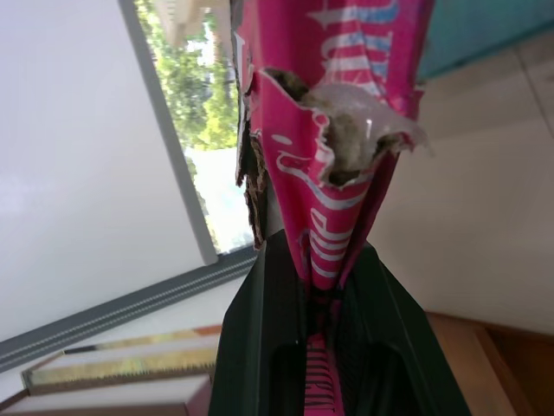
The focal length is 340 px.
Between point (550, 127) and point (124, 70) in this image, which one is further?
point (124, 70)

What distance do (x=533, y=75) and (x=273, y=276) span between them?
0.734ft

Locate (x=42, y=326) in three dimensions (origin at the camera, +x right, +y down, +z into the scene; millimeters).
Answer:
(-469, 234, 675)

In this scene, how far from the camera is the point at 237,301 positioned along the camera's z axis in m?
0.067

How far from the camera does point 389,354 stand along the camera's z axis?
5.8cm

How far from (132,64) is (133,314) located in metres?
0.503

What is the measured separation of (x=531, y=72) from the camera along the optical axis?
20.0 centimetres

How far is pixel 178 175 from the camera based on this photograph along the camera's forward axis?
2.380 feet

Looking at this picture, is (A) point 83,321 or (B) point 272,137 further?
(A) point 83,321

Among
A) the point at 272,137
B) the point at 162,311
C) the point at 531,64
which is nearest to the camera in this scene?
the point at 272,137

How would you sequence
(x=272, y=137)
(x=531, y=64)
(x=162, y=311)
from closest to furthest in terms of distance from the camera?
(x=272, y=137) < (x=531, y=64) < (x=162, y=311)

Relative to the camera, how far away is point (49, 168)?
662 mm

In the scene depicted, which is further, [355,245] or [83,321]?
[83,321]

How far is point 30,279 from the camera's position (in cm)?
66.9

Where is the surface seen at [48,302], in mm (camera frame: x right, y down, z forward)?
(-458, 188, 677)

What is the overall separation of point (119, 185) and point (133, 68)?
0.791 ft

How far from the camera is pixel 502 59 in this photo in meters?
0.210

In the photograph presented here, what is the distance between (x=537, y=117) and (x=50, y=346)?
821 mm

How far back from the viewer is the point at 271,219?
98 millimetres

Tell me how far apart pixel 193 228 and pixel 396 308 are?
0.707 m

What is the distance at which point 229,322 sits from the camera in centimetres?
6.3

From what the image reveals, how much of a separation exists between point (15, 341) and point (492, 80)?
864 mm

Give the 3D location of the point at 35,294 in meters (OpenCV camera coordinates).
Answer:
(-0.482, 0.169, 0.672)
